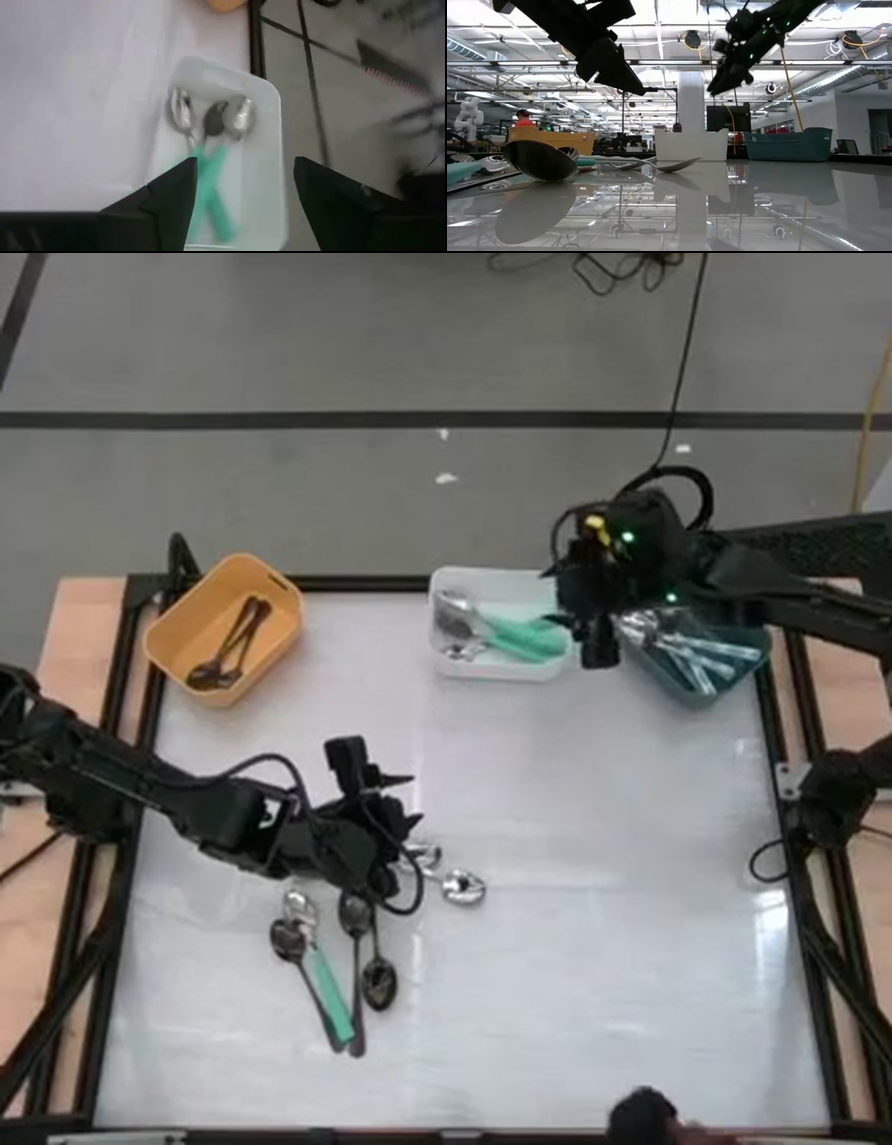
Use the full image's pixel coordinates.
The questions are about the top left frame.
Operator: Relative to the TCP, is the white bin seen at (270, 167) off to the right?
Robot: Yes
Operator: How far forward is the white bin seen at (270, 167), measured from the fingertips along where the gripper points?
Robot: 0.129m in the pointing direction.
